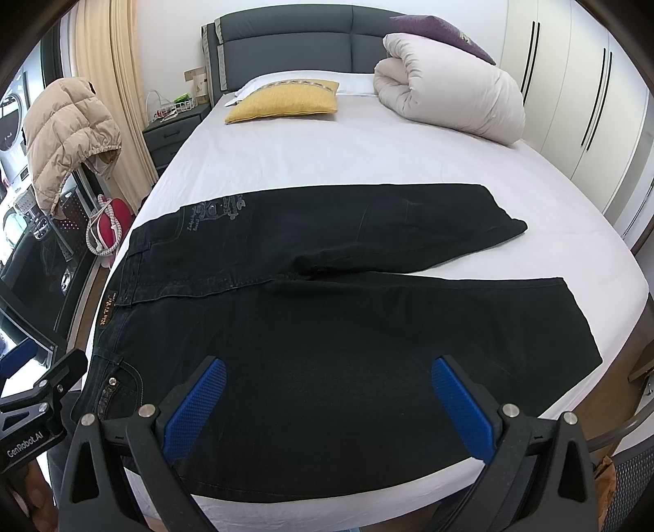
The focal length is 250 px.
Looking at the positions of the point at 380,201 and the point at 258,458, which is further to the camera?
the point at 380,201

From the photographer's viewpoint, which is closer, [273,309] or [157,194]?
[273,309]

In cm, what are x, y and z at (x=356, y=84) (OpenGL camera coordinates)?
(16.8, 119.1, -115.0)

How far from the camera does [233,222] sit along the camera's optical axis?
1.179ft

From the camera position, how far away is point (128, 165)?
1043mm

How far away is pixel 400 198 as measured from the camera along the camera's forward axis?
1.363 ft

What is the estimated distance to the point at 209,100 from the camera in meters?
1.29

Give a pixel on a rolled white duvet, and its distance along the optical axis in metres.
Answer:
[449,94], 0.661 metres

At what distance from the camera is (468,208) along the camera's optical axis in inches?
16.95

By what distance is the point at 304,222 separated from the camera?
35.2 centimetres

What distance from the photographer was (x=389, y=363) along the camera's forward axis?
24.5cm

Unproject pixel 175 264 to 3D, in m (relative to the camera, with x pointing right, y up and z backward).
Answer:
(-0.211, 0.026, -0.298)

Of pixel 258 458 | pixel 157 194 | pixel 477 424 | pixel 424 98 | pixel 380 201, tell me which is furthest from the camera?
pixel 424 98

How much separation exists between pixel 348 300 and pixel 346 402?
115 millimetres

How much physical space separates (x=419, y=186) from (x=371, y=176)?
112 millimetres

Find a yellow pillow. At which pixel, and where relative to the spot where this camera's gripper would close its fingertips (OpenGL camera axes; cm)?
[285, 102], offset (-15.7, 69.9, -60.5)

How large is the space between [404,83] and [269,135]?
2.345 feet

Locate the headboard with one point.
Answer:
(285, 41)

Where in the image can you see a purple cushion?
[442,29]

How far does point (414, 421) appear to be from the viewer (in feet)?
0.67

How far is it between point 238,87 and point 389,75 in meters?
1.03
